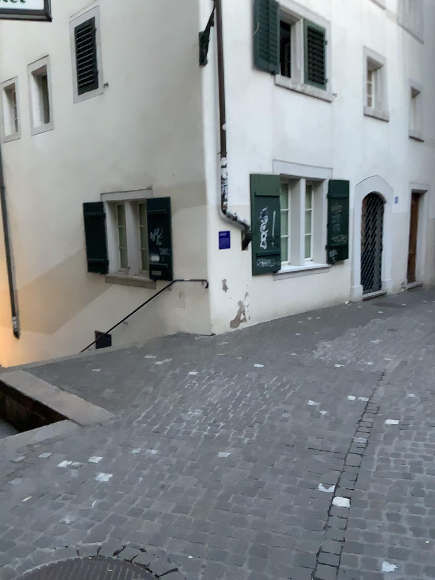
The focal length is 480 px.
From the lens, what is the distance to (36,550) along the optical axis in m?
2.26

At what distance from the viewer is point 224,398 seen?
15.1 feet

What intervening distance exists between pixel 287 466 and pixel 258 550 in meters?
0.95

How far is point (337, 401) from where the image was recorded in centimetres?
453

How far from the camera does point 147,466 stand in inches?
127

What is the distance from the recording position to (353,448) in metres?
3.52

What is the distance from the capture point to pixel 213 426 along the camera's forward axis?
3.94 m

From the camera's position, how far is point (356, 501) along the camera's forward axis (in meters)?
2.80

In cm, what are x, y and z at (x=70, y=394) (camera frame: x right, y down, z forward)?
(-147, 111, 485)

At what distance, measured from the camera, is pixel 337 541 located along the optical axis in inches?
94.5

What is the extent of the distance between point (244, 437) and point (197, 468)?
0.63 meters

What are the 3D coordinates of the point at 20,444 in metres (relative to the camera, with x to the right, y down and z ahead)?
(-1.52, 1.24, 3.73)

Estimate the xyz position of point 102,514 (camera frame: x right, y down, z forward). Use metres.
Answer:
(-0.62, 1.25, 2.61)

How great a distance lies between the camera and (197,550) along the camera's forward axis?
7.56 feet
